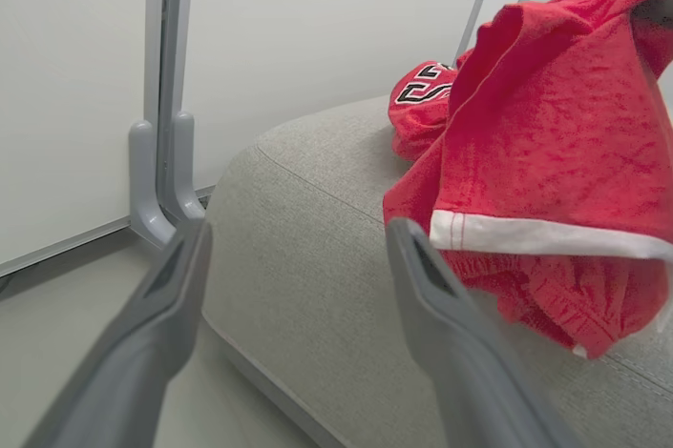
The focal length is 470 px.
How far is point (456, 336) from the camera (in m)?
0.07
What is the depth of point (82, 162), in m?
0.64
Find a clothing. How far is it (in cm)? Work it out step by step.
Location: (545, 189)
Edge pixels: (538, 2), (552, 338)
Apparent span = sqrt((552 - 538)^2 + (338 - 2)^2) = 336 px
Actual span: about 17.7 cm
Distance = focal length * actual span / apparent span = 470 * 17.7 / 336 = 24.8 cm
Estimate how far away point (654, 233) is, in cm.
21.3
